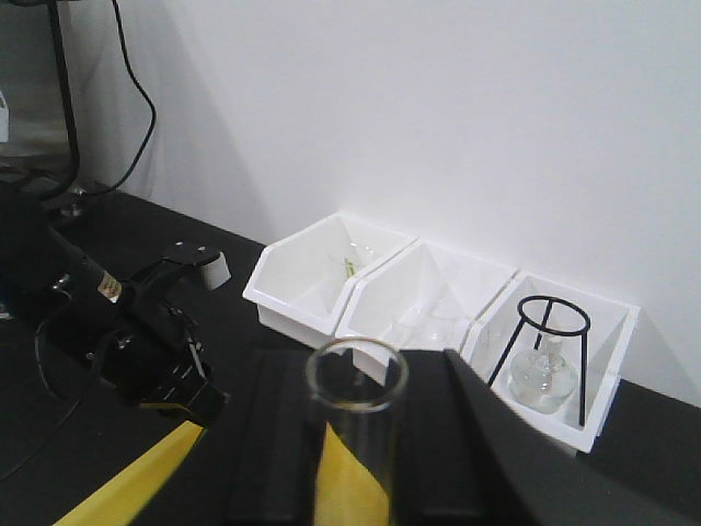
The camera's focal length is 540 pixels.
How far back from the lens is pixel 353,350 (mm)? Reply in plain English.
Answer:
Pixel 353,350 is at a depth of 112 millimeters.
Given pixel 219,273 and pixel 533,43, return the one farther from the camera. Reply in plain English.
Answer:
Of pixel 219,273 and pixel 533,43, the one with the larger depth is pixel 533,43.
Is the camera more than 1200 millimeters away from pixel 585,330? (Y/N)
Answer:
N.
